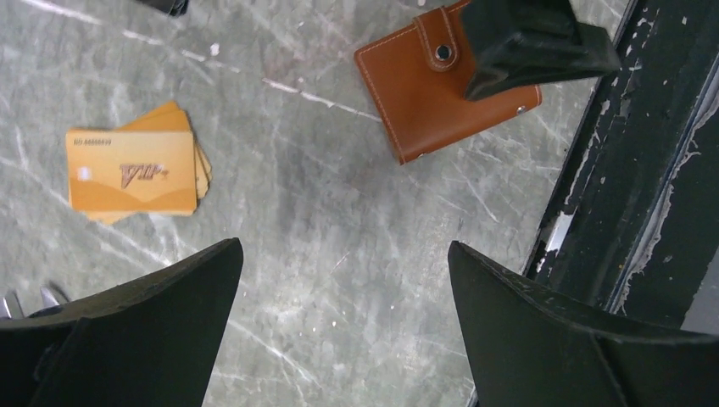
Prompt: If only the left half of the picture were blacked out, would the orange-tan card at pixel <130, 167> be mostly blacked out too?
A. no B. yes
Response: B

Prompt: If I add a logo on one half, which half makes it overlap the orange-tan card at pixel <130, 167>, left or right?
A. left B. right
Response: A

